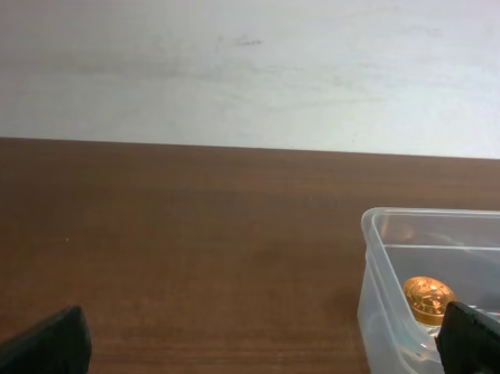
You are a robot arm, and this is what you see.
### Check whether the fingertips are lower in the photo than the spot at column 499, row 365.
no

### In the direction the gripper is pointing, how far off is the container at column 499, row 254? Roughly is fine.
around 17 centimetres

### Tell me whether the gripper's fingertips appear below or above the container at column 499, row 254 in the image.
below

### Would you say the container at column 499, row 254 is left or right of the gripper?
right

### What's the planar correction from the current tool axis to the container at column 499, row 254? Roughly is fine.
right by 18 centimetres and down by 10 centimetres

